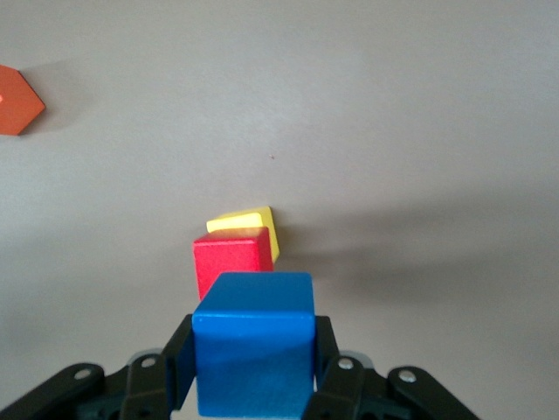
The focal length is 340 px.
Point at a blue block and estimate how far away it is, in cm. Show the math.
Pixel: (255, 342)
Endpoints: (194, 346), (314, 346)
Apparent size = 314 - 194 = 120 px
Physical size ≈ 4.9 cm
Depth = focal length · physical size / apparent size = 340 · 4.9 / 120 = 13.9 cm
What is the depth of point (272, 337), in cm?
13.3
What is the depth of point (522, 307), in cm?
31.4
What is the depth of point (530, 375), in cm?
32.2
